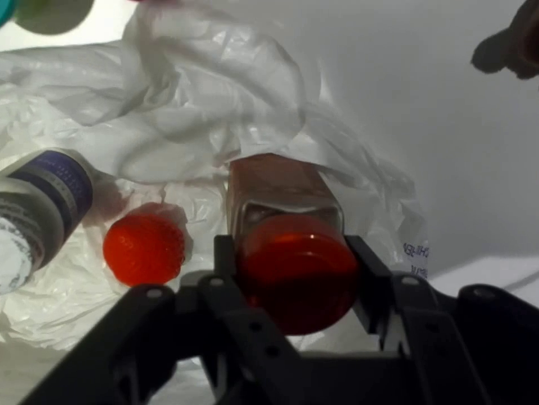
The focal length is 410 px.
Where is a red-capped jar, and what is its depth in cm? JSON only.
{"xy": [298, 271], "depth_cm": 14.0}
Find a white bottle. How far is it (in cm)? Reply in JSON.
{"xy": [3, 234], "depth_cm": 16.2}
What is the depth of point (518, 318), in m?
0.106
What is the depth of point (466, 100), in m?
0.225
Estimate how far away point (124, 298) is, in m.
0.116
